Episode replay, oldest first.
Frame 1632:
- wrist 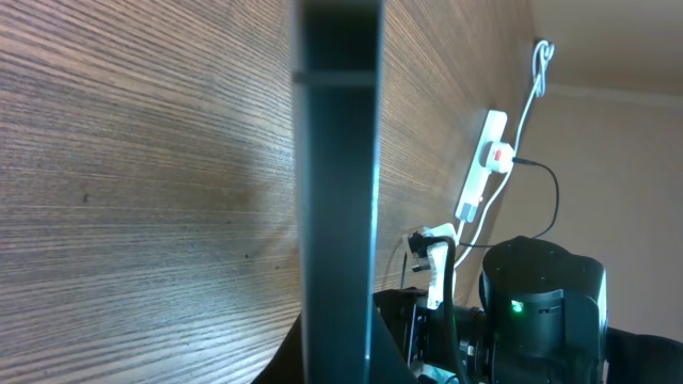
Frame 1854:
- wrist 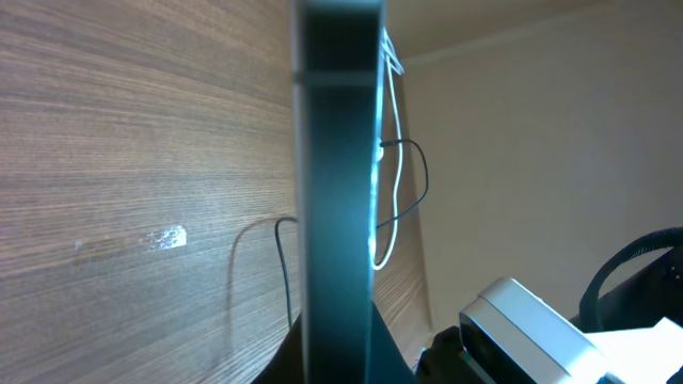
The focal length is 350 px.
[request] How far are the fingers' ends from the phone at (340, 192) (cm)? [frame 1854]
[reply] ~5.5 centimetres.
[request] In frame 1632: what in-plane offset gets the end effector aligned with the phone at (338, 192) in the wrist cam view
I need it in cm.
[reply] Right: 0.1 centimetres / up: 4.9 centimetres.
